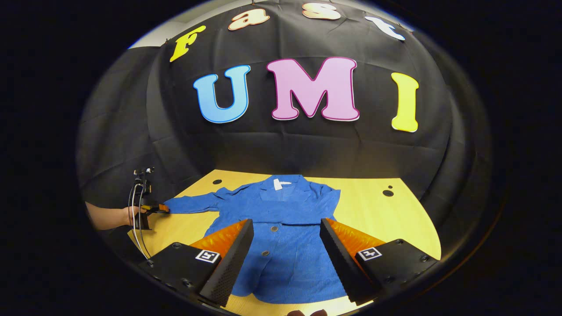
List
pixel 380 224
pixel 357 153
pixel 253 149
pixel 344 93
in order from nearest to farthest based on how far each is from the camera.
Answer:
pixel 380 224 → pixel 344 93 → pixel 357 153 → pixel 253 149

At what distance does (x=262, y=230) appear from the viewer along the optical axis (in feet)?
1.184

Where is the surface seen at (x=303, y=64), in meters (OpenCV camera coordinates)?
(0.086, -0.439, 0.431)

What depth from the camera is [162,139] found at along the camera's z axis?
2.255ft

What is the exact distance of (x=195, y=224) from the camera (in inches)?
15.28

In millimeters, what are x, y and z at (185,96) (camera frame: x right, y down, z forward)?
(-552, -423, 577)

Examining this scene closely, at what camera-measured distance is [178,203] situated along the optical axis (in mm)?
495

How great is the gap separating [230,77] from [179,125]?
0.479m

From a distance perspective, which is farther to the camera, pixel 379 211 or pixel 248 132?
pixel 248 132

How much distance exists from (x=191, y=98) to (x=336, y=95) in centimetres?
73.1

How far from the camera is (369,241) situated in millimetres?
77

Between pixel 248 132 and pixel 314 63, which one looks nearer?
pixel 314 63

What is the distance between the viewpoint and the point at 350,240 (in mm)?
85

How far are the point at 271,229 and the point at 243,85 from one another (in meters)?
0.639

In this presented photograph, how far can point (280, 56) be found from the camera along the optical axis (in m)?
0.430

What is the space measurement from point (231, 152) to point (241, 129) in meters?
0.163

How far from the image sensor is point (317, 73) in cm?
43.6
